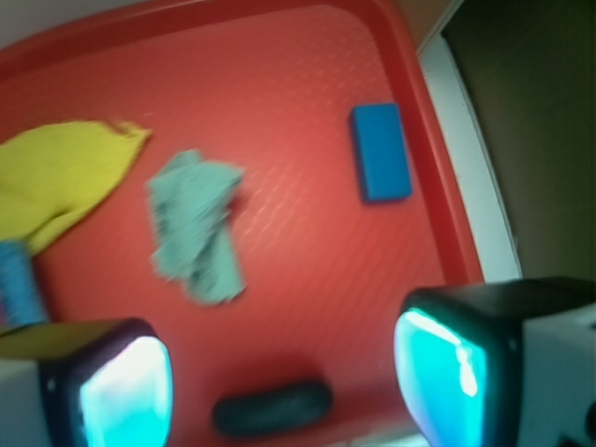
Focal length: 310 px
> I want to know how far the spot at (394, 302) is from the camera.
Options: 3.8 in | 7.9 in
7.9 in
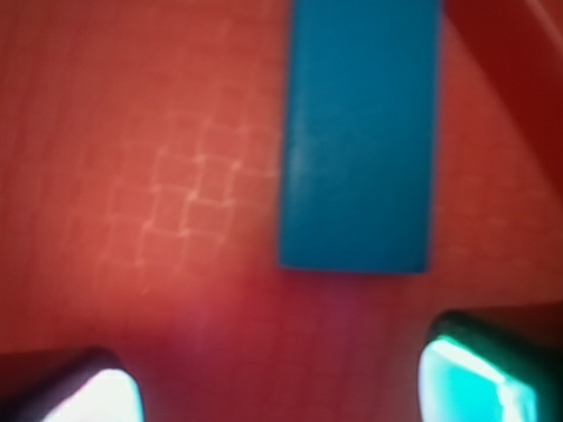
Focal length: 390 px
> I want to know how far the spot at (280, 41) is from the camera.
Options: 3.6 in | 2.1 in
3.6 in
